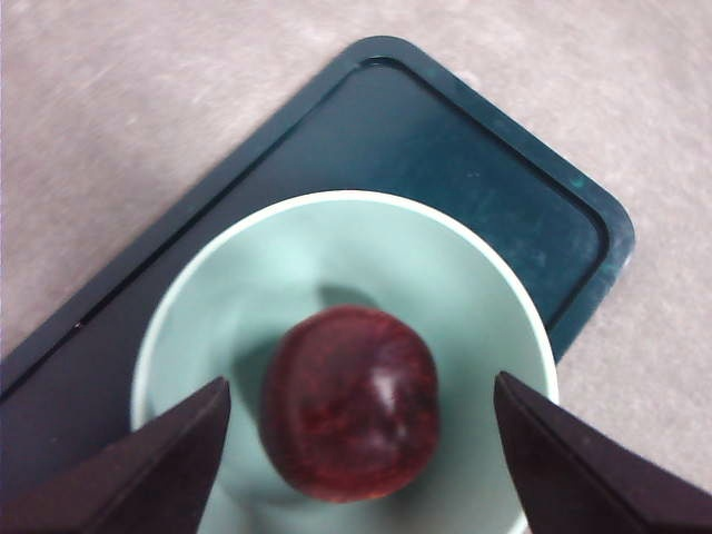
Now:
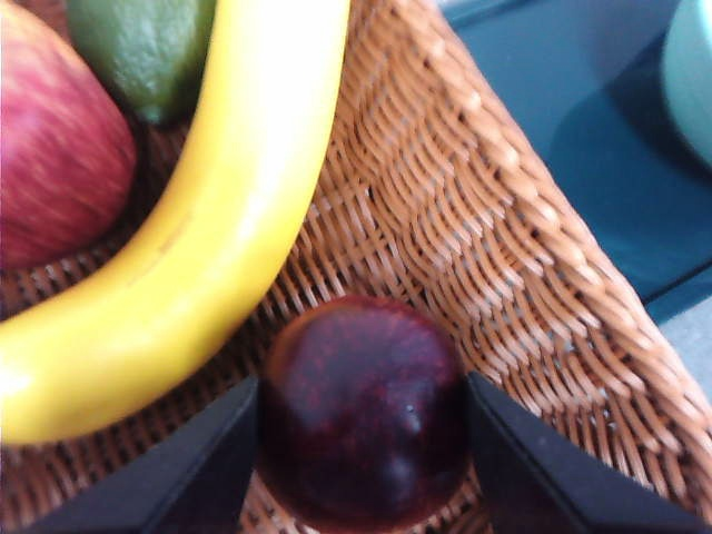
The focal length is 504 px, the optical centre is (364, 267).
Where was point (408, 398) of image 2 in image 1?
moved
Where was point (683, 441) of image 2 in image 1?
out of view
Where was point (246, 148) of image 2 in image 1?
out of view
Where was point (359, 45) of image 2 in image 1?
out of view
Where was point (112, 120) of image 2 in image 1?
out of view
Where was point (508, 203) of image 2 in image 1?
out of view
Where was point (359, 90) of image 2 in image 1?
out of view
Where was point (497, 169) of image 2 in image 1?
out of view
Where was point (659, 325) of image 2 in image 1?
out of view
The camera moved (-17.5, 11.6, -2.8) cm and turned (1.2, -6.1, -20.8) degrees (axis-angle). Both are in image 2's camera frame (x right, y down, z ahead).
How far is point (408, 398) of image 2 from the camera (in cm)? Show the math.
In image 1: it moved, so can't triangulate
Depth by eye ≈ 10.9 cm
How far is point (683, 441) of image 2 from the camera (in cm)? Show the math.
In image 1: out of view, so can't triangulate
Depth by eye ≈ 12.5 cm
